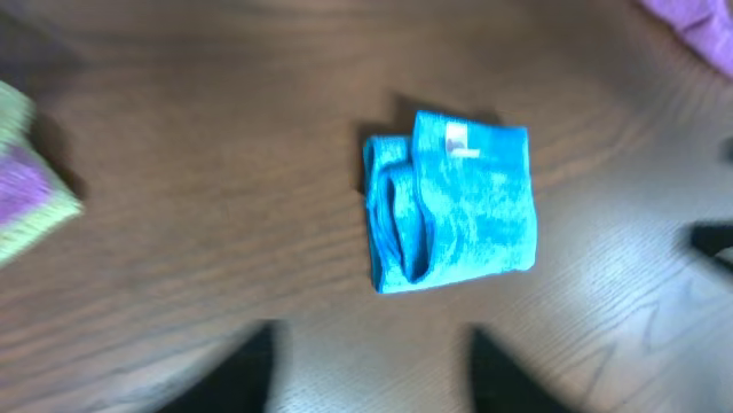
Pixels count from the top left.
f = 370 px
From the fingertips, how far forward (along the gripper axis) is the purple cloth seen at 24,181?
I'd say 100 mm.

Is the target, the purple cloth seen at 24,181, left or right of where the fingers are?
Left, as far as I can tell.

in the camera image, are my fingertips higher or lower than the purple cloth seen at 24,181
The fingertips are lower in the camera image.

